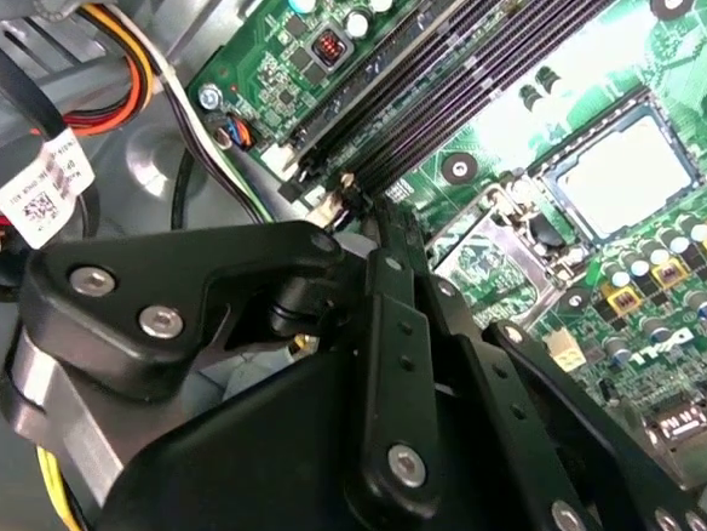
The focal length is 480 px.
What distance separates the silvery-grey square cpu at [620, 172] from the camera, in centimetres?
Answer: ~15.6 centimetres.
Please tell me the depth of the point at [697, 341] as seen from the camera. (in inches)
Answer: ~7.9 inches.
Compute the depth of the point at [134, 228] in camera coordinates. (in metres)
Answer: ~0.195 metres.
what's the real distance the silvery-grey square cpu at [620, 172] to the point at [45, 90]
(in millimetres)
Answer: ~163 millimetres.
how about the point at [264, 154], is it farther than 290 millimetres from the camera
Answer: No.
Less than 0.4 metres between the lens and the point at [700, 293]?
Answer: Yes.
